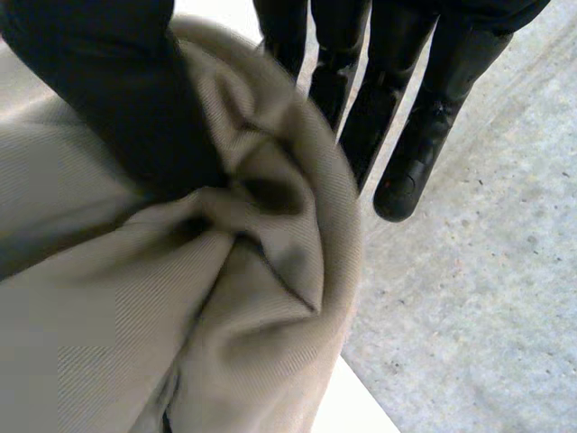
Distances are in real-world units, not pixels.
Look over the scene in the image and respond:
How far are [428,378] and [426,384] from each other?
12 millimetres

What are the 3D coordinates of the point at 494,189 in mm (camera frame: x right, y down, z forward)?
(376, -43, 633)

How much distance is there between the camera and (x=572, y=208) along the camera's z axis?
57.4 cm

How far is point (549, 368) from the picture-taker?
0.56 meters

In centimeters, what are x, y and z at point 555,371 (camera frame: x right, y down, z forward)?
(42.5, 24.8, 55.3)

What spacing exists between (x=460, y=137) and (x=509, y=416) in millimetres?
487

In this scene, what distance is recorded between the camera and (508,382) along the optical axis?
579mm

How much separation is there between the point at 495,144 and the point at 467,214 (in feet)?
0.45

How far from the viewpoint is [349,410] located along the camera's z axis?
0.58m

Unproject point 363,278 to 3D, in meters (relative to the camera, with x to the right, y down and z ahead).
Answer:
(0.160, 0.132, 0.724)

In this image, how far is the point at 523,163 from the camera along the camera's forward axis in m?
0.62

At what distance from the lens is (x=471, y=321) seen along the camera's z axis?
619mm

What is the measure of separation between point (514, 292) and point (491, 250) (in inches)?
3.05

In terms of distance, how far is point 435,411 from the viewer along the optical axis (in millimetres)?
624

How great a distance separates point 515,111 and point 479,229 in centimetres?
22.4

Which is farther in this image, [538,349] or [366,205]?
[366,205]

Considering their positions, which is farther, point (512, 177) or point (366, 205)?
point (366, 205)

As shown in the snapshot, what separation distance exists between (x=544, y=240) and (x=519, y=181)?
10.7cm

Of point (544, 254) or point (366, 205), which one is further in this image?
point (366, 205)

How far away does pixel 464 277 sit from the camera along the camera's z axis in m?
0.64

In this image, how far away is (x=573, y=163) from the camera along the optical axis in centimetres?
58.3
